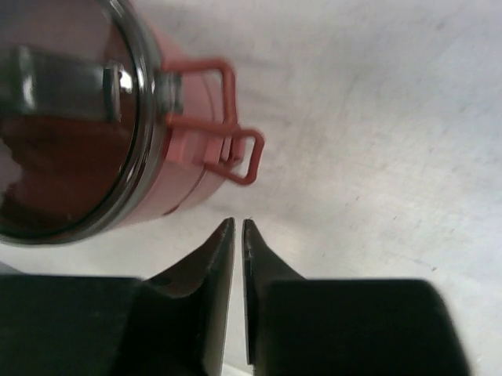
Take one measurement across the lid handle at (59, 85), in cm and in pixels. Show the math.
Real span ≈ 2.4 cm
Edge pixels: (57, 117), (62, 54)
Apparent span = sqrt((62 - 57)^2 + (117 - 54)^2) = 63 px
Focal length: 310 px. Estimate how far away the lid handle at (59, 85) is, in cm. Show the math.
Distance from the camera = focal length * real span / apparent span = 310 * 2.4 / 63 = 11.8 cm
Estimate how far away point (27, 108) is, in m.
0.115
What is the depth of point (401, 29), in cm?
24.8
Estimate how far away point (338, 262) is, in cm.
27.0
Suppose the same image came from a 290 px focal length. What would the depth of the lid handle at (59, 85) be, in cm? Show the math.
Distance from the camera = focal length * real span / apparent span = 290 * 2.4 / 63 = 11.0 cm
